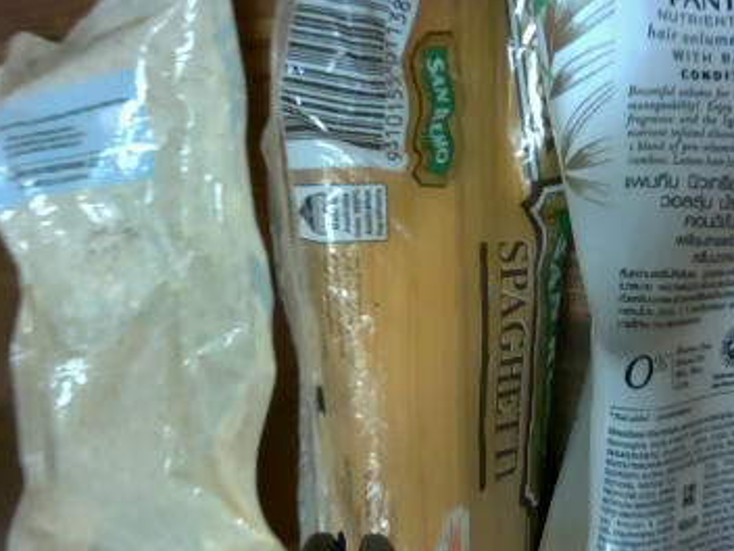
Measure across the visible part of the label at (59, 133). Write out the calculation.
Real size ≈ 3.2 cm
Edges: (50, 91), (72, 191)
Apparent size = √((72 − 50)² + (191 − 91)²) = 102 px
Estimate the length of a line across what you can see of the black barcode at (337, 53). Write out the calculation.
Real size ≈ 2.1 cm
Edges: (289, 49), (397, 58)
Apparent size = √((397 − 289)² + (58 − 49)²) = 108 px
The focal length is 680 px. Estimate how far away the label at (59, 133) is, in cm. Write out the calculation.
Depth = focal length × real size / apparent size = 680 × 3.2 / 102 = 21.3 cm
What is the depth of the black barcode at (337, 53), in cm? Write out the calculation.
Depth = focal length × real size / apparent size = 680 × 2.1 / 108 = 13.2 cm
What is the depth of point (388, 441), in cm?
14.9
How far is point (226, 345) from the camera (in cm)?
21.2
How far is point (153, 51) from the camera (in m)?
0.206
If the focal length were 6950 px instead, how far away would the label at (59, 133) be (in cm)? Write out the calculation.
Depth = focal length × real size / apparent size = 6950 × 3.2 / 102 = 218.0 cm
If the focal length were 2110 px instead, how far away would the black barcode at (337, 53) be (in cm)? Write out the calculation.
Depth = focal length × real size / apparent size = 2110 × 2.1 / 108 = 41.0 cm
